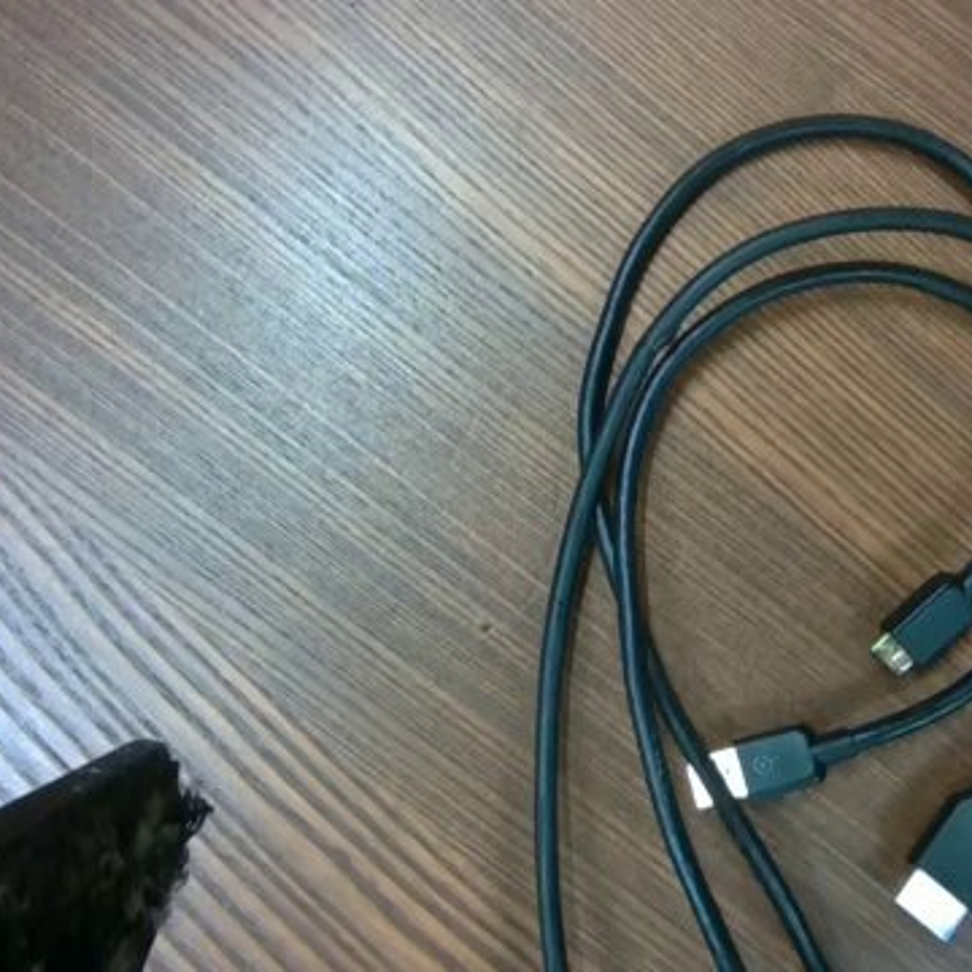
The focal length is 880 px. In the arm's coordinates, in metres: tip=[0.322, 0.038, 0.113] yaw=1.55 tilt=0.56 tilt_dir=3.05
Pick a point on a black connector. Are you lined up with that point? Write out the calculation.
Black connector: pixel (924, 625)
Where the gripper would land: (585, 675)
Offset right in the image ≈ 0.083 m
Offset up in the image ≈ 0.013 m
Image right, in the arm's axes = (cos(yaw), sin(yaw)) = (cos(1.55), sin(1.55)) = (0.021, 1.000)
Image up, in the arm's axes = (-sin(yaw), cos(yaw)) = (-1.000, 0.021)
Move = offset right × image right + offset up × image up = 0.083 × (0.021, 1.000) + 0.013 × (-1.000, 0.021) = (-0.011, 0.083) m
Goal = tip + move = (0.322, 0.038) + (-0.011, 0.083) = (0.311, 0.121) m
Length of the move = √((-0.011)² + 0.083²) = 0.084 m
Lined up (within 0.02 m)? 0.084 ≥ 0.02, so no
